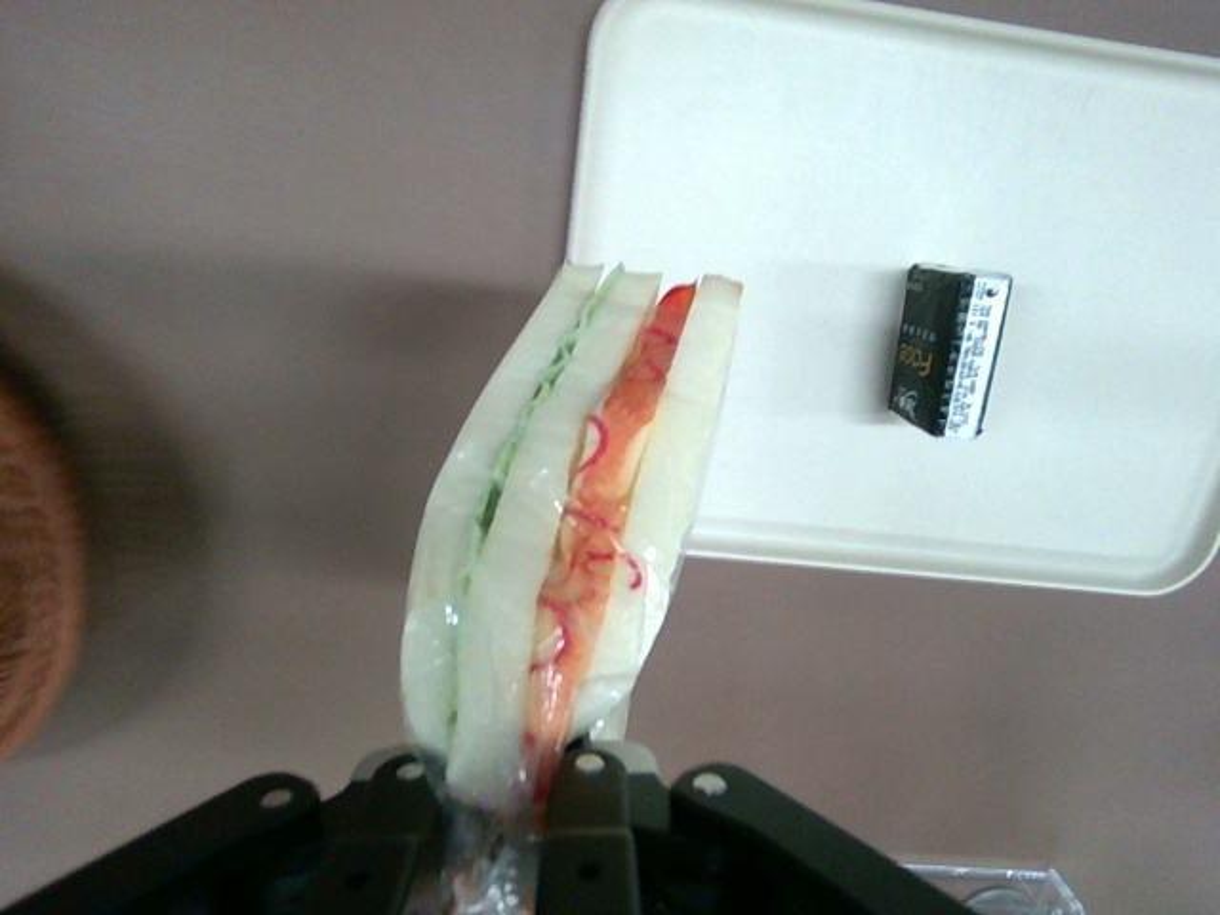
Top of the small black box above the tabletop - 57 millimeters
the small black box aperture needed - 46 millimeters
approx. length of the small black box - 72 millimeters
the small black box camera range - 318 millimeters
